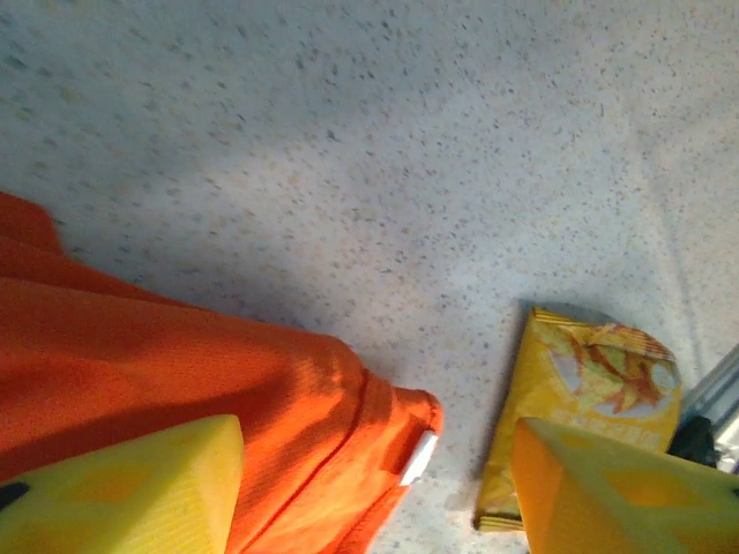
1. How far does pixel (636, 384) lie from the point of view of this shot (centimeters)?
27.3
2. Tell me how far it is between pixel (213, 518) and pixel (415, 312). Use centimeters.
16.1
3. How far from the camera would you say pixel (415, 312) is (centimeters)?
23.0
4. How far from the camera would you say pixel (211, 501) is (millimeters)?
78
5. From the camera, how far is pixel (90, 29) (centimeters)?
15.1
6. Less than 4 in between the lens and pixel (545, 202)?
no
